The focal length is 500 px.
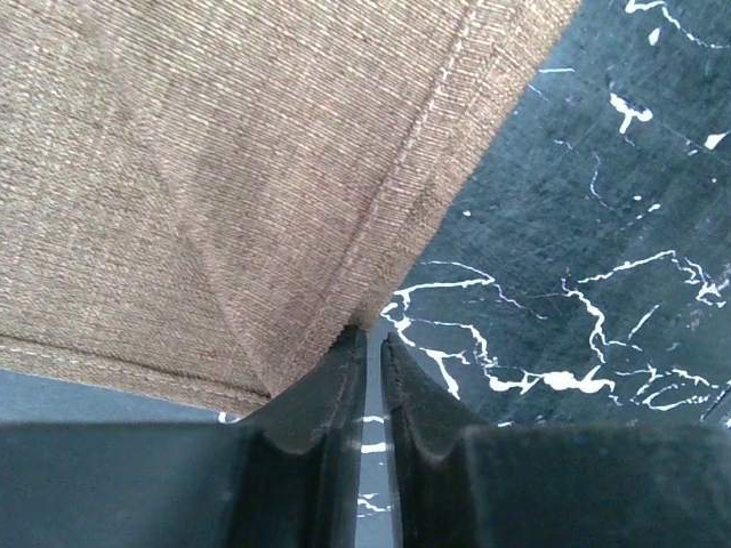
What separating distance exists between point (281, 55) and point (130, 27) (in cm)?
3.0

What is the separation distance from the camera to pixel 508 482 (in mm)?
31

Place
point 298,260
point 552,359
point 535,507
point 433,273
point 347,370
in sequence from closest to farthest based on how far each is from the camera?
point 535,507 < point 347,370 < point 298,260 < point 433,273 < point 552,359

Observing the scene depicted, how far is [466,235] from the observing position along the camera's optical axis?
149 mm

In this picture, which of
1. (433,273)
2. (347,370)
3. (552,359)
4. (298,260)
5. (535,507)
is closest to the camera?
(535,507)

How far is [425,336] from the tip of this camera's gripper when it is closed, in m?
0.024

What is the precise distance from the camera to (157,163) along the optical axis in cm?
11.7

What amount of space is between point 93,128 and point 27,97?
1.3 centimetres

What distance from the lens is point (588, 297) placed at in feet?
0.561

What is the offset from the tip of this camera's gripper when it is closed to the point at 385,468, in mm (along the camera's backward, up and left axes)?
(-45, -58, -6)

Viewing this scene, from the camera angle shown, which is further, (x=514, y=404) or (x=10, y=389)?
(x=514, y=404)

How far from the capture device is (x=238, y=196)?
12.2cm

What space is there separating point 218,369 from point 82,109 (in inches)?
3.04

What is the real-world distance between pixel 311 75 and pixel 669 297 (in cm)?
15.3

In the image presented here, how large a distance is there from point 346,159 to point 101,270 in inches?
2.70

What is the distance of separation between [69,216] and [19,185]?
0.012 meters

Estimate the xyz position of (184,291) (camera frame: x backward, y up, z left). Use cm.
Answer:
(-13.5, -0.5, 4.9)

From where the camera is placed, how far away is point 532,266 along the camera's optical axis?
6.29 inches

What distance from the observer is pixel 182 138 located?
11.3 centimetres

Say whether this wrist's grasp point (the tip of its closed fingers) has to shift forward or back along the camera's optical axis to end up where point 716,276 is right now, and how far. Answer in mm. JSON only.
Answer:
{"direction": "forward", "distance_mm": 30}

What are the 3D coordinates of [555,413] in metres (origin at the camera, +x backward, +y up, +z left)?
(-0.199, -0.057, -0.078)

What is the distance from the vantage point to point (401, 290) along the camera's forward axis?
0.503ft

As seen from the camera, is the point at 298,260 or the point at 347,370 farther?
the point at 298,260

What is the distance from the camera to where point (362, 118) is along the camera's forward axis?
11.7cm

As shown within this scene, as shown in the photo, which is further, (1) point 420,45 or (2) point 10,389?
(2) point 10,389

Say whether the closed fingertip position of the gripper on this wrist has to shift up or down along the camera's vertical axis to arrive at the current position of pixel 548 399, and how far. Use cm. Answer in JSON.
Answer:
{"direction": "down", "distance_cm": 3.1}

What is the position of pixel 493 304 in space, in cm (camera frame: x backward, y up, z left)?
(-16.4, -1.0, -4.3)
